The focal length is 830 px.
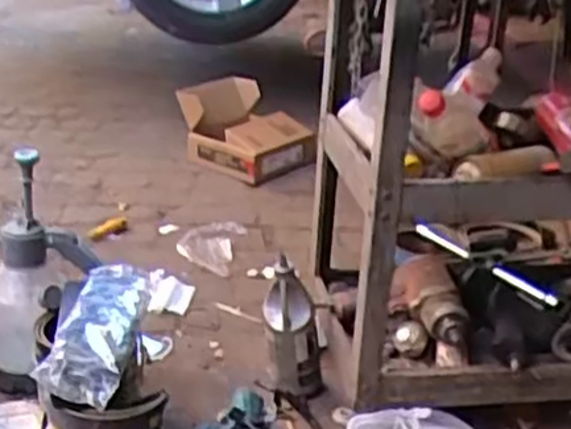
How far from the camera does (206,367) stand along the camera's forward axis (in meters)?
1.339

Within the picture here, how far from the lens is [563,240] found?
1.802 meters

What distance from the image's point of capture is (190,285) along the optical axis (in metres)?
1.499

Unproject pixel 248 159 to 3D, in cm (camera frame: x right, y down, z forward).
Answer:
(-8.5, -12.7, 190.9)

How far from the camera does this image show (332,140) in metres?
1.179

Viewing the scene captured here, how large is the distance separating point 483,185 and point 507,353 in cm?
34.6

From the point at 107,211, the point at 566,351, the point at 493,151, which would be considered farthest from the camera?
the point at 107,211

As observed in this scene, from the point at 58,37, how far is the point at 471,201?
1.791m

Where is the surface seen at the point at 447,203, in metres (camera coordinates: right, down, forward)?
(0.205, -0.013, 1.074)

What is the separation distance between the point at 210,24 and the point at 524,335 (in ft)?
3.618

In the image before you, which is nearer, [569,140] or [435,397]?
[435,397]

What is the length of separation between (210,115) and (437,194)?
0.914 m

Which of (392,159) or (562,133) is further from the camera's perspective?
(562,133)

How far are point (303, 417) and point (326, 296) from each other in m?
0.201

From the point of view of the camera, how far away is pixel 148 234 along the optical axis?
66.47 inches

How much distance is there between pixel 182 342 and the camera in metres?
1.388

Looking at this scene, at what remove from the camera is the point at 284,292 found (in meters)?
1.194

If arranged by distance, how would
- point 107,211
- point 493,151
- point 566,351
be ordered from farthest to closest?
point 107,211
point 566,351
point 493,151

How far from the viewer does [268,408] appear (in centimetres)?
122.5

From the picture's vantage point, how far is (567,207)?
44.13 inches

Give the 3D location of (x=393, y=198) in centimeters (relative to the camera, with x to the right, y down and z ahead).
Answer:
(13.4, -2.0, 105.1)

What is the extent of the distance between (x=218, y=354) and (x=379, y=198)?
47.2 cm
